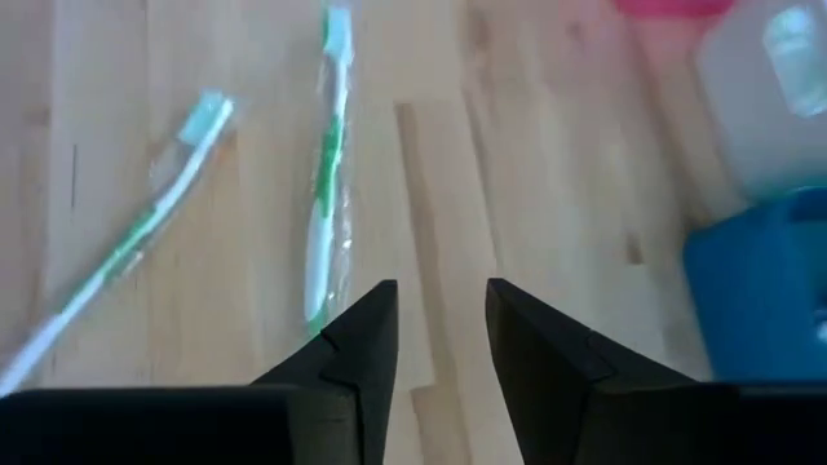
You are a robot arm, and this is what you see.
Along the gripper's pointing direction, the green toothbrush seen at <324, 181> lies ahead of the fingertips by 12.4 centimeters.
Laterally, the green toothbrush seen at <324, 181> lies away from the gripper tips by 5.7 centimeters left.
